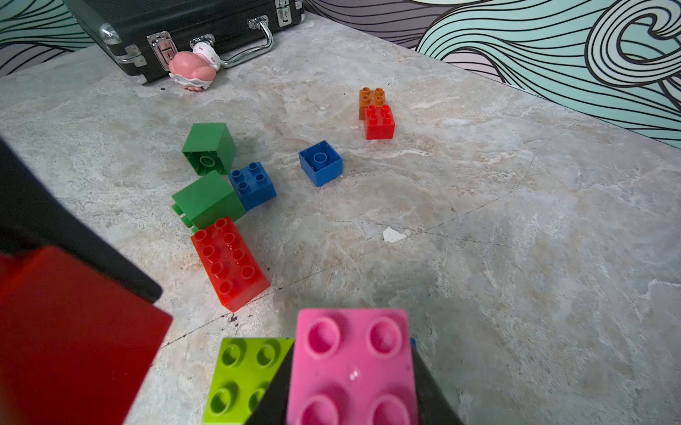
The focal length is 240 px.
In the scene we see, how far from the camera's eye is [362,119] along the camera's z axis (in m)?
0.299

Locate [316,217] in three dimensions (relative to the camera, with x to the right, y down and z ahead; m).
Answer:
(-0.027, 0.007, 0.221)

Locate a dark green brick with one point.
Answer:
(208, 147)

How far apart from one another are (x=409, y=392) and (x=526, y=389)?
0.158m

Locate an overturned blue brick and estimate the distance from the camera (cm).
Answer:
[321, 161], 23.9 cm

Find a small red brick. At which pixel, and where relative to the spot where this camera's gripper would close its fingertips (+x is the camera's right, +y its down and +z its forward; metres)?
(380, 123), offset (0.038, -0.144, 0.181)

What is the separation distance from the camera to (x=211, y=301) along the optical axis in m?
0.177

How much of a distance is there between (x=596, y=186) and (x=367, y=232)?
267 mm

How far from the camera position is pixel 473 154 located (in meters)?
0.282

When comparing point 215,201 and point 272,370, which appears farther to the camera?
point 215,201

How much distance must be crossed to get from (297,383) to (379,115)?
27.2cm

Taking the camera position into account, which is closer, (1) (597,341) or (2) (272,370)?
(2) (272,370)

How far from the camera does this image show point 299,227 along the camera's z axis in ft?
0.705

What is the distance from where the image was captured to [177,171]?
0.242 meters

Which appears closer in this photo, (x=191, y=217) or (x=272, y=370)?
(x=272, y=370)

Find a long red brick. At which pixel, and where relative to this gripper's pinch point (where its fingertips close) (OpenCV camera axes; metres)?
[230, 263], offset (-0.089, -0.013, 0.086)

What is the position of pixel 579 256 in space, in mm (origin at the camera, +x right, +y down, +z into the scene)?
(212, 39, 217)

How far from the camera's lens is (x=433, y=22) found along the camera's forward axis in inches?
16.20

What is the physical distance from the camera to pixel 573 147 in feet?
0.987

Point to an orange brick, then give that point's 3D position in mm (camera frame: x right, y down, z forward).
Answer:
(372, 96), at (33, -138, 311)

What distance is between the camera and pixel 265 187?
0.221m

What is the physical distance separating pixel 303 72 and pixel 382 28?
221mm
